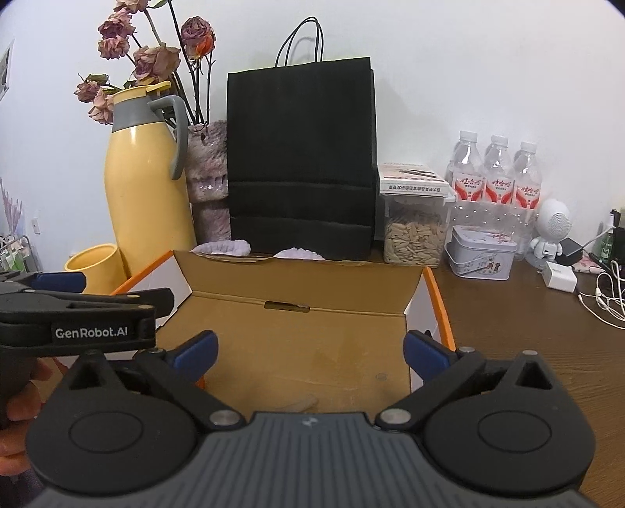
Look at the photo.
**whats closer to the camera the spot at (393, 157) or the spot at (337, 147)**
The spot at (337, 147)

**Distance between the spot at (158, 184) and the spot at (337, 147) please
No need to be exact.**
27 cm

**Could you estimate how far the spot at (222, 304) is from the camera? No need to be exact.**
37 cm

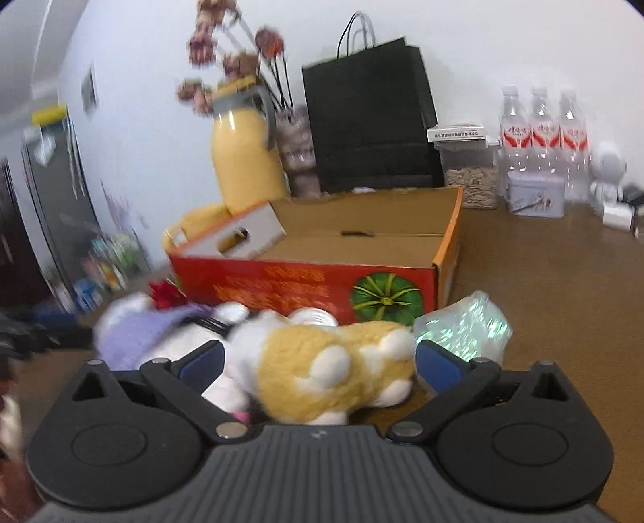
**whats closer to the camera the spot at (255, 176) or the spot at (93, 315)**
The spot at (93, 315)

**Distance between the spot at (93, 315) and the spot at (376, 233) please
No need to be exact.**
51 cm

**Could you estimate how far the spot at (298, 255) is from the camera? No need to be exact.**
45 cm

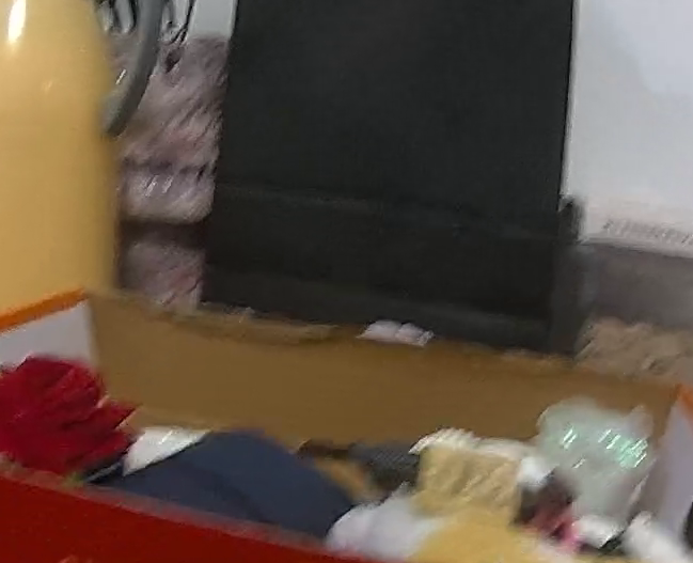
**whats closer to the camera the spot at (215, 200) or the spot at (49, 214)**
The spot at (49, 214)

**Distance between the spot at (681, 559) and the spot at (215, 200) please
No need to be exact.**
42 cm

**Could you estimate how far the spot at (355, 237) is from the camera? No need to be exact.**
56 cm

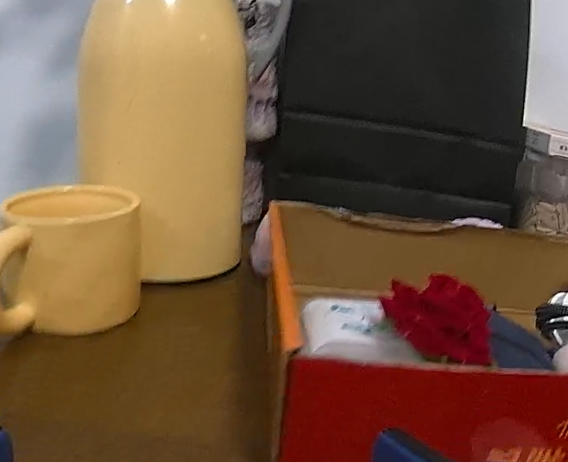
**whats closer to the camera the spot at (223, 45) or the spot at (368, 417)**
The spot at (368, 417)

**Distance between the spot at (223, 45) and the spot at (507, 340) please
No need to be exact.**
29 cm

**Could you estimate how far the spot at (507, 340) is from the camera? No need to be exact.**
28 cm

